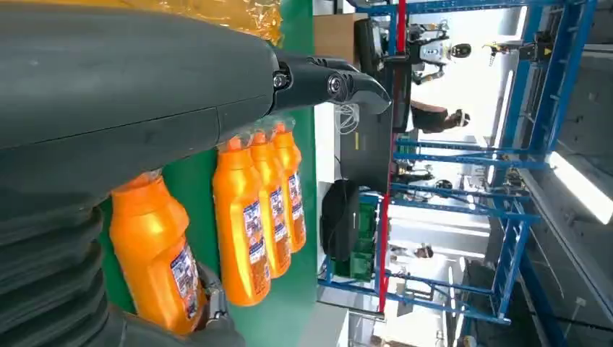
Find the distance between the spot at (210, 14) and the camera. (Unit: inches) Return JSON.
Answer:
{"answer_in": 16.6}
Which sits in front relative to the camera, the spot at (227, 176) or the spot at (396, 91)? Return JSON.
Answer:
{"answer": "spot at (227, 176)"}
The spot at (136, 210) vs the spot at (118, 270), which is nearer the lens? Return JSON.
Answer:
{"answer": "spot at (136, 210)"}
depth of the spot at (123, 209)
(Unit: inches) Return JSON.
Answer:
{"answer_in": 10.5}
